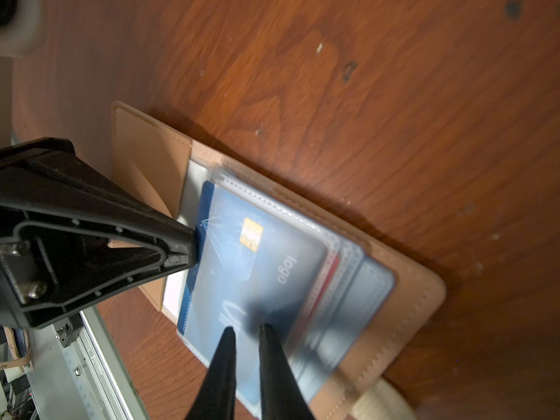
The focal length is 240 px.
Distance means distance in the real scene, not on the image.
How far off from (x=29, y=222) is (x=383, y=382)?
142mm

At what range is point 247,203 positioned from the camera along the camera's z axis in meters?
0.098

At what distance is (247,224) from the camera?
0.328 feet

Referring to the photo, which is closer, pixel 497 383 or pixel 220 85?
pixel 497 383

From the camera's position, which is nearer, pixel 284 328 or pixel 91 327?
pixel 284 328

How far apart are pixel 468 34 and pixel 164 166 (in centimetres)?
12.0

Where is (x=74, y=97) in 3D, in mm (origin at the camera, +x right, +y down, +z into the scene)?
(-154, -79, 156)

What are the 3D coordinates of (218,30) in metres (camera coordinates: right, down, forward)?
(-0.025, -0.068, 0.091)

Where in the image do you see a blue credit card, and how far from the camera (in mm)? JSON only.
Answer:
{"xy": [245, 277], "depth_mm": 105}

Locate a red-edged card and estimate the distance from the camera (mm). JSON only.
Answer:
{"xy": [330, 277], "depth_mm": 88}

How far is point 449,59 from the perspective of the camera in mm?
64

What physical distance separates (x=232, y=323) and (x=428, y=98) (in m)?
0.111

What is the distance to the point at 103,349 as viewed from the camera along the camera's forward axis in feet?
0.748

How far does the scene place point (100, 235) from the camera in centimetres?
8.7

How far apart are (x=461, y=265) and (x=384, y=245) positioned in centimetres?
1.9

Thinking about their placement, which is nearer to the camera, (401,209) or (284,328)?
(401,209)

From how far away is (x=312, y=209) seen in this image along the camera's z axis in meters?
0.086

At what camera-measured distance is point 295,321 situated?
0.318 ft

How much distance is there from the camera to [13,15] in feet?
0.241
